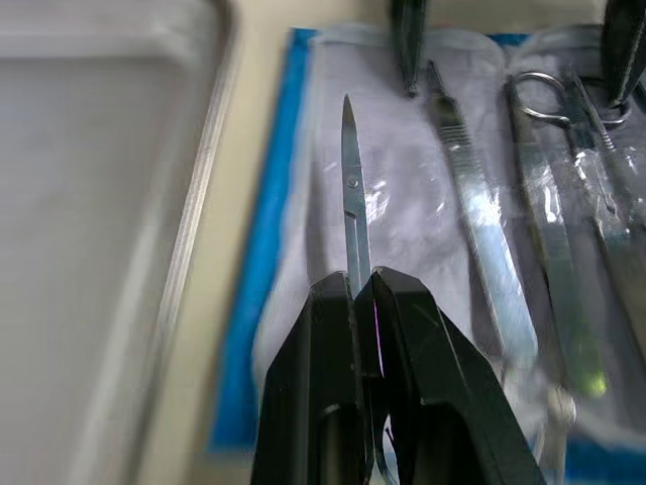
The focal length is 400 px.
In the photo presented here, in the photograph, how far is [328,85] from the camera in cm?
16.1

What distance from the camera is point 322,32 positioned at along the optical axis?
174 mm

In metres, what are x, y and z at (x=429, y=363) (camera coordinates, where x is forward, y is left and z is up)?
(0.062, -0.016, -0.019)

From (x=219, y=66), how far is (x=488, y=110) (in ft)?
0.37

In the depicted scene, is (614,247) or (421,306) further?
(614,247)

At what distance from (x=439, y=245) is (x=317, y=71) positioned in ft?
0.30

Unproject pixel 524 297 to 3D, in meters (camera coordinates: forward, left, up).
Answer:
(0.115, -0.058, -0.016)

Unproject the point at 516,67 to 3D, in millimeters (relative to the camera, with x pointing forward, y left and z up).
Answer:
(162, -79, 72)

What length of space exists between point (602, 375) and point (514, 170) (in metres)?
0.07

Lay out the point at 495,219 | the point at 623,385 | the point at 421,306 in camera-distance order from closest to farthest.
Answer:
the point at 421,306 < the point at 623,385 < the point at 495,219

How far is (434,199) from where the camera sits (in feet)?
0.44

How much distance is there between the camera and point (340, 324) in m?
0.07

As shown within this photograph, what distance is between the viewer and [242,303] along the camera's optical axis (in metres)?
0.12

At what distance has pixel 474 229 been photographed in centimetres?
12.5

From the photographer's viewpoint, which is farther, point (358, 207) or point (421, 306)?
point (358, 207)

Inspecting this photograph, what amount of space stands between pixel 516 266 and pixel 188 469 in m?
0.11

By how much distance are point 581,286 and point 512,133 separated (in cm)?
6.0

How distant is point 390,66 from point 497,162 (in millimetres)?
60

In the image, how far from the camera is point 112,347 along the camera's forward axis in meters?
0.12

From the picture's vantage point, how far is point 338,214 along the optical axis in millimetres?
133

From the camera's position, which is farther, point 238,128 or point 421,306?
point 238,128

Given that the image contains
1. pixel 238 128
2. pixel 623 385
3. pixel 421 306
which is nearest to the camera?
pixel 421 306

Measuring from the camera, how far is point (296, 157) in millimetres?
144
